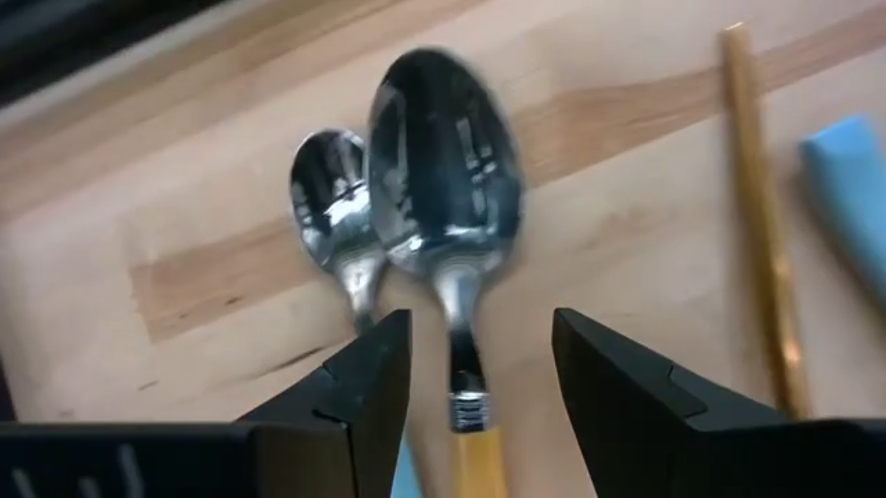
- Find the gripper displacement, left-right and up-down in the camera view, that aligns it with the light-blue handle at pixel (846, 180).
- 8.7 centimetres right, 3.5 centimetres up
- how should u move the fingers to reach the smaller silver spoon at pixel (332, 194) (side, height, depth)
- 4.0 centimetres left, 2.9 centimetres up, 2.0 centimetres forward
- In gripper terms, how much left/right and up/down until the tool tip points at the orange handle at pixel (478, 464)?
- 0.2 centimetres left, 2.8 centimetres down
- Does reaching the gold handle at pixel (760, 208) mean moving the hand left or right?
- right
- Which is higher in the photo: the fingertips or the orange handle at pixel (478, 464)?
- the fingertips
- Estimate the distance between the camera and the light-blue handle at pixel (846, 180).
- 10.7 centimetres
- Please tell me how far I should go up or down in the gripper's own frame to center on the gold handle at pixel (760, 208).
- 2.8 centimetres up
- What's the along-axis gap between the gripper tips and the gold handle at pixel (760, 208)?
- 1.2 centimetres
